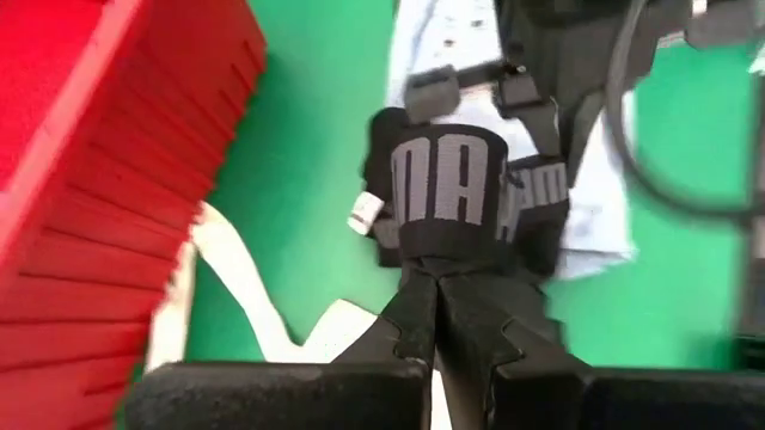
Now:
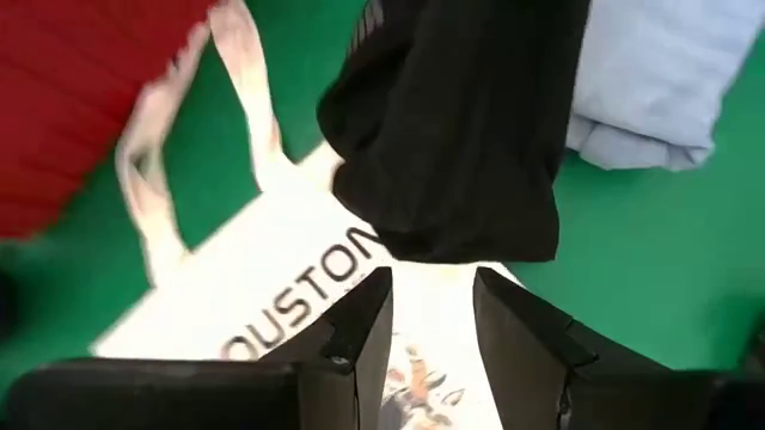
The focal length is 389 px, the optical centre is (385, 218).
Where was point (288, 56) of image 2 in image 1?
[269, 249]
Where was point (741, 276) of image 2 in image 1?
[700, 330]
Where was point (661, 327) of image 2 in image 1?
hidden
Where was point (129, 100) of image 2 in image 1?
[142, 334]
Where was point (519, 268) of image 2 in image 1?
hidden
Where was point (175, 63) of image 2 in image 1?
[171, 283]
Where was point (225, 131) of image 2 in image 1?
[232, 332]
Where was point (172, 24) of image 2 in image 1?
[165, 258]
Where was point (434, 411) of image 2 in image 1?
out of view
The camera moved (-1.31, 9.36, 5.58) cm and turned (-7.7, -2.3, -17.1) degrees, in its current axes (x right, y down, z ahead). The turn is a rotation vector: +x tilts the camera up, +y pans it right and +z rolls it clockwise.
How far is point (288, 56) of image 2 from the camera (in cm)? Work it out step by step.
Match in image 1: (269, 249)
Lens distortion: small
Corrected for the turn = (269, 249) rotated by (7.7, 2.3, 17.1) degrees = (289, 164)
Shift in y = 164 - 56 = 108 px
Pixels from centre = 164 - 218 = -54 px
Depth = (focal length · move down - pixels from centre · move ahead) / shift = (389 · 9.36 - (-54) · 5.58) / 108 = (3641.04 - (-301.32)) / 108 = 3942.36 / 108 = 36.5 cm
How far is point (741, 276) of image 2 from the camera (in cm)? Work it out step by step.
Match in image 1: (700, 330)
Lens distortion: small
Corrected for the turn = (700, 330) rotated by (7.7, 2.3, 17.1) degrees = (672, 366)
Shift in y = 366 - 276 = 90 px
Pixels from centre = 366 - 218 = 148 px
Depth = (focal length · move down - pixels from centre · move ahead) / shift = (389 · 9.36 - 148 · 5.58) / 90 = (3641.04 - 825.84) / 90 = 2815.2 / 90 = 31.3 cm
